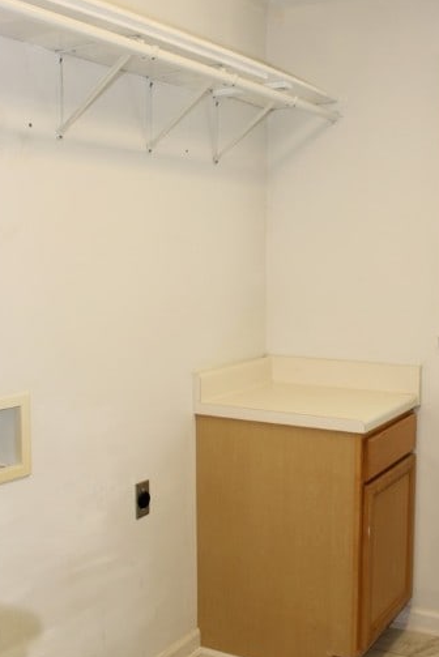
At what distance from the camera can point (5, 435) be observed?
2.16 meters

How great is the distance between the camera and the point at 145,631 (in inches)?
105

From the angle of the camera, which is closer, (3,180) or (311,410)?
(3,180)

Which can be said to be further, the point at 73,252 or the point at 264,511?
the point at 264,511

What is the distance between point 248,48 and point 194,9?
38 centimetres

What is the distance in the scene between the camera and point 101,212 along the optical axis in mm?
2386

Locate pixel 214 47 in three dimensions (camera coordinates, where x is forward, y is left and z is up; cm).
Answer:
(217, 1, 73)

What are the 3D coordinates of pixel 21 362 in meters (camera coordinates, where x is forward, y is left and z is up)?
(2.15, 0.50, -0.08)

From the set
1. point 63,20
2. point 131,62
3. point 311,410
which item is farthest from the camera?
point 311,410

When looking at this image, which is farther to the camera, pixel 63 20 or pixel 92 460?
pixel 92 460

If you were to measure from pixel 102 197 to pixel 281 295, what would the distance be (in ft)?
3.48

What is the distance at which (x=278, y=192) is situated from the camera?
3.22 meters

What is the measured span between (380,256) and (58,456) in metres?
1.40

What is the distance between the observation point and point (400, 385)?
3014mm

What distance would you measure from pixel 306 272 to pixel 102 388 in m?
1.08

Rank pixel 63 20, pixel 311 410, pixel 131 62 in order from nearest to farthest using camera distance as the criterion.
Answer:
pixel 63 20
pixel 131 62
pixel 311 410

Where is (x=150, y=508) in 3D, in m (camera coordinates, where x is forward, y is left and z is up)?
(2.67, 0.21, -0.56)

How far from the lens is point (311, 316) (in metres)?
3.19

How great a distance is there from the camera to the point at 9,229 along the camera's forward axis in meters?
2.09

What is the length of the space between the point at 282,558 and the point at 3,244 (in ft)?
4.45

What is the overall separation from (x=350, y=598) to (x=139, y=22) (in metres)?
1.77

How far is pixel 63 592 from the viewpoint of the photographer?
2.32m

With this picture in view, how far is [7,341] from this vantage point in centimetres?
210
